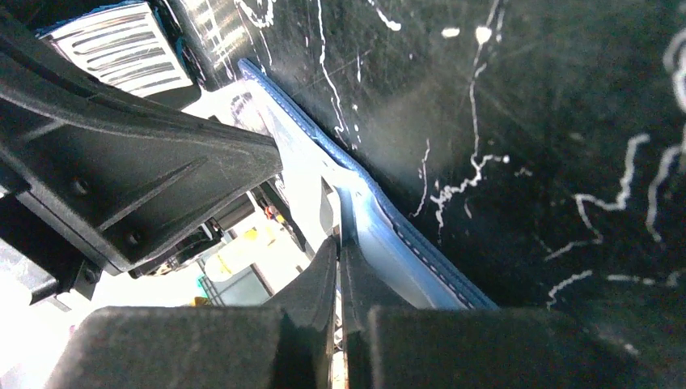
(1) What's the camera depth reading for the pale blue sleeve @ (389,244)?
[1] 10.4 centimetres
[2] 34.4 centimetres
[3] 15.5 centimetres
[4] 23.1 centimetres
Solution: [1] 10.4 centimetres
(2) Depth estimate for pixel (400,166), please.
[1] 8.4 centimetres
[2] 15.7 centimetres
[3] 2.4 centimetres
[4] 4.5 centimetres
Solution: [1] 8.4 centimetres
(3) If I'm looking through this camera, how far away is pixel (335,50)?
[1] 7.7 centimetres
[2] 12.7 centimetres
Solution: [1] 7.7 centimetres
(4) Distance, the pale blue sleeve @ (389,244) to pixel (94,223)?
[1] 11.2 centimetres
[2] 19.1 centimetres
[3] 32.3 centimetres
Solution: [1] 11.2 centimetres
